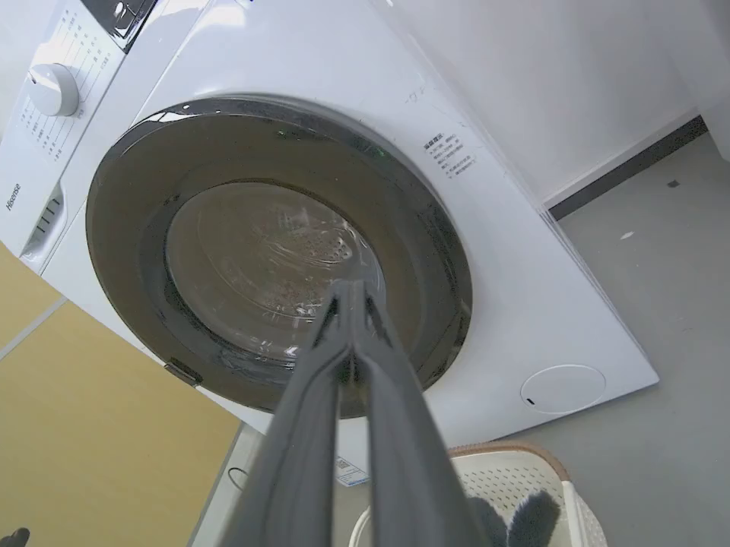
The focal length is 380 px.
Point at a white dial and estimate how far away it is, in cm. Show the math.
Position in the image: (52, 88)
Endpoints: (52, 63), (52, 116)
Apparent size = 116 - 63 = 53 px
Real size ≈ 5.5 cm
Distance = focal length · real size / apparent size = 380 · 5.5 / 53 = 39.4 cm
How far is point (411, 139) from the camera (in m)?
0.365
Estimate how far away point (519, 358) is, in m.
0.511
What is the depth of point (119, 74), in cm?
38.3
